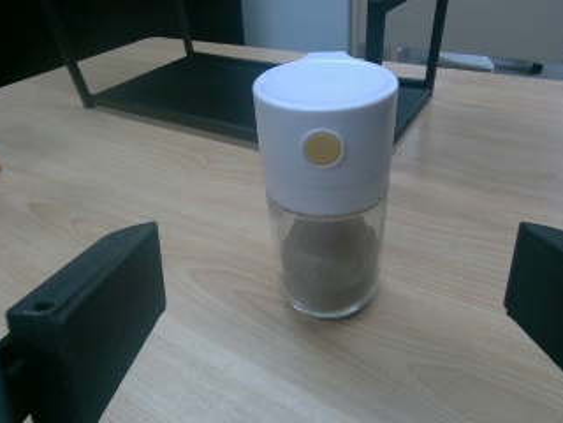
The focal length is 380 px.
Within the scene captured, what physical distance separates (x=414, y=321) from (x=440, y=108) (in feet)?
1.086

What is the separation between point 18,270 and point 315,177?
0.253 m

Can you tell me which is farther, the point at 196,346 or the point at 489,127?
the point at 489,127

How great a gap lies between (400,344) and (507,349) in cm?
5.9

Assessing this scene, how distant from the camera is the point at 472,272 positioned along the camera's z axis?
0.254m

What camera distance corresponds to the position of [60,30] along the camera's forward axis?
48.8 centimetres

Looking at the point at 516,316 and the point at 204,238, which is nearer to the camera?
the point at 516,316

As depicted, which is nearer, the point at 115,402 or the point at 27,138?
the point at 115,402

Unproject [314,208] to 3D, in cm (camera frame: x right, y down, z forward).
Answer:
(1.5, -0.1, 17.6)

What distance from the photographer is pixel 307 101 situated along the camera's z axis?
153 mm

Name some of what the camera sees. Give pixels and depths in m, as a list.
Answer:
- white-topped shaker [328, 182]: 0.165 m

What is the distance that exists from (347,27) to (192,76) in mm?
1160

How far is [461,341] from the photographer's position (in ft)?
0.704

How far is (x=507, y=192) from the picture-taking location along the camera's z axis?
32.2cm

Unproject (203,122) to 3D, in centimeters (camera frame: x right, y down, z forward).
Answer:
(-9.2, -10.5, 45.7)

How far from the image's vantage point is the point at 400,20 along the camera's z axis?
1.588 meters

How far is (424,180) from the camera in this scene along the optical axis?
1.138 feet

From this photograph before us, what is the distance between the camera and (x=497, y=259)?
26.2 cm
